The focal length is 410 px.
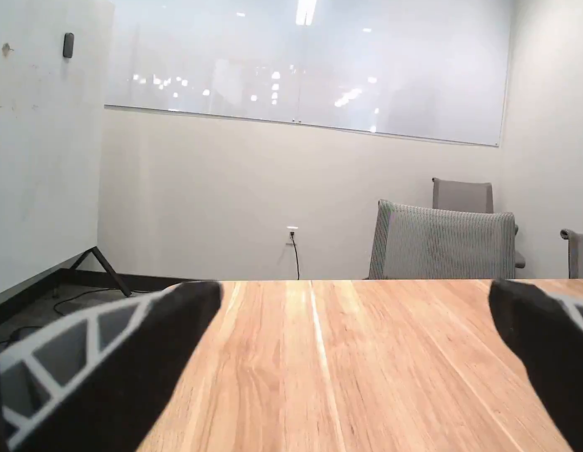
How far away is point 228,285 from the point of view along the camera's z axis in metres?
0.927

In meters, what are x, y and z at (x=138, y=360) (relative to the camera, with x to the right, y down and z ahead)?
(-0.030, 0.026, 0.081)

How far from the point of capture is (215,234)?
2.840 m

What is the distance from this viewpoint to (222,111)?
269.5 centimetres

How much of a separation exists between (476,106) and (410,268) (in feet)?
6.424

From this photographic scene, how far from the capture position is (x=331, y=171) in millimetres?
2763

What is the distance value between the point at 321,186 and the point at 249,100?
75.3cm

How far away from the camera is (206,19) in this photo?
259.3cm

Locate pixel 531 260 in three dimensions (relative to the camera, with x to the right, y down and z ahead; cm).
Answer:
(148.7, 24.6, 235.3)

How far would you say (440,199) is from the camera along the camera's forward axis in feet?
8.752

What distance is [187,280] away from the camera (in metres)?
2.893

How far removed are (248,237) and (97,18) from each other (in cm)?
162.2

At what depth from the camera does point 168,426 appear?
1.492 ft

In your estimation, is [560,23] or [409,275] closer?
[409,275]

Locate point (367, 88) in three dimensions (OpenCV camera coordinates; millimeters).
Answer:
(505, -932, 2664)

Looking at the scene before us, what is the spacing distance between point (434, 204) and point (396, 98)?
2.604 ft

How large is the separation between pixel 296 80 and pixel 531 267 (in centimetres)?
195.5

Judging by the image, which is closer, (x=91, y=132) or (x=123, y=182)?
(x=91, y=132)

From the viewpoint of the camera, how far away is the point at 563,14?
2.010m

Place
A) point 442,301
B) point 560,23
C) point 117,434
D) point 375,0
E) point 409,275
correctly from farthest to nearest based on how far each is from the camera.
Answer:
point 375,0 > point 560,23 > point 409,275 > point 442,301 > point 117,434

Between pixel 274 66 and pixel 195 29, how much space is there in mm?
571

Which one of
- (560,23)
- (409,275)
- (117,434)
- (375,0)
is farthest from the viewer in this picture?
(375,0)

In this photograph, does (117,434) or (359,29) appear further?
(359,29)
